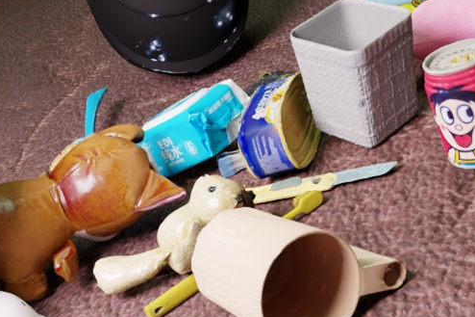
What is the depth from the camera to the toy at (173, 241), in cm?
76.6
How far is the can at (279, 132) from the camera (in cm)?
89.1
